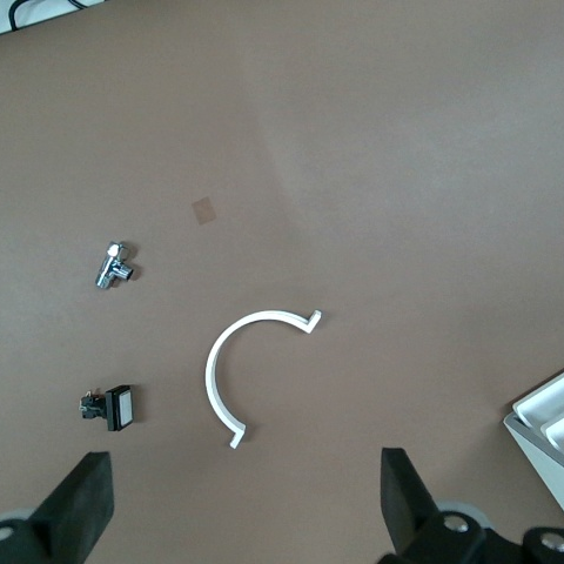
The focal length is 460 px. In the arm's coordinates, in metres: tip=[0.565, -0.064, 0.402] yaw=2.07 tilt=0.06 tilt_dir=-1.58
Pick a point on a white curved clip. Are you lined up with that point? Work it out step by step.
White curved clip: pixel (299, 322)
Where the gripper would land: (285, 318)
Error right in the picture ≈ 0.016 m
Error up in the picture ≈ -0.004 m
Picture right, in the arm's axes = (cos(yaw), sin(yaw)) = (cos(2.07), sin(2.07)) = (-0.479, 0.878)
Picture up, in the arm's axes = (-sin(yaw), cos(yaw)) = (-0.878, -0.479)
Move = error right × picture right + error up × picture up = 0.016 × (-0.479, 0.878) + (-0.004) × (-0.878, -0.479) = (-0.004, 0.016) m
Goal = tip + move = (0.565, -0.064) + (-0.004, 0.016) = (0.561, -0.048) m
Distance to move = √((-0.004)² + 0.016²) = 0.016 m
Lined up (within 0.02 m)? 0.016 < 0.02, so yes
